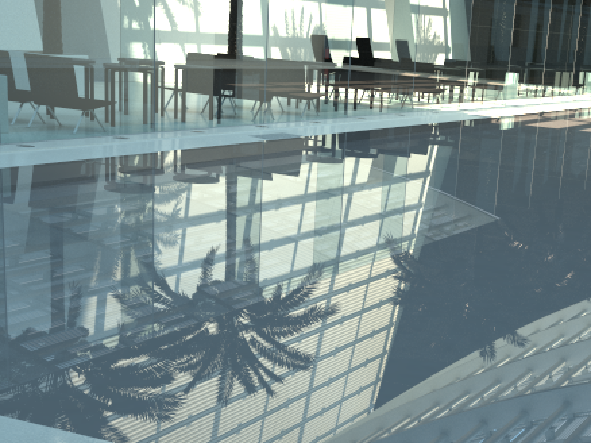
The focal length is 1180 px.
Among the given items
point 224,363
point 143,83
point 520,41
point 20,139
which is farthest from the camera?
point 520,41

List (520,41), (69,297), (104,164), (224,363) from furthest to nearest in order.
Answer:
(520,41) → (104,164) → (69,297) → (224,363)

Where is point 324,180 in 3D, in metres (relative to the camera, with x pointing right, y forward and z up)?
(0.32, 12.93, 0.42)

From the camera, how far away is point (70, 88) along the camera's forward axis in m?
14.5

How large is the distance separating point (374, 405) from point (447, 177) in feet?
29.2

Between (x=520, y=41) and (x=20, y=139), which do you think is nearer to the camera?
(x=20, y=139)

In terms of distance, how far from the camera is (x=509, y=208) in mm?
11809

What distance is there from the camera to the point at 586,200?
1284 cm

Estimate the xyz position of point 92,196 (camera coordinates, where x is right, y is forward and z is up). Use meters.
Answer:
(-1.75, 10.75, 0.18)

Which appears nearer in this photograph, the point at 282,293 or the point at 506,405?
the point at 506,405

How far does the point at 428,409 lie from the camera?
17.3 ft

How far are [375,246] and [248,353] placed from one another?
132 inches

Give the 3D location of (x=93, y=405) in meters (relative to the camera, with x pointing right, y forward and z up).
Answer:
(-0.86, 5.11, -0.79)

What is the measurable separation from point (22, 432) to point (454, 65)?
836 inches

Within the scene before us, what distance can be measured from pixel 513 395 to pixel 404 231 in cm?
453

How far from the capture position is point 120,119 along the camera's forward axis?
50.4 feet

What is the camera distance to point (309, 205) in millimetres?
11076

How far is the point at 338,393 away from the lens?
5451 mm

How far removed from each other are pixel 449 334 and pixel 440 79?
60.1 ft

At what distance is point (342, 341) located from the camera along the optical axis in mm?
6393

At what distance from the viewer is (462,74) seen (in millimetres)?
25591

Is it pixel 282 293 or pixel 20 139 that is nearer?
pixel 282 293

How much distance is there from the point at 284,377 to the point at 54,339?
1.24m
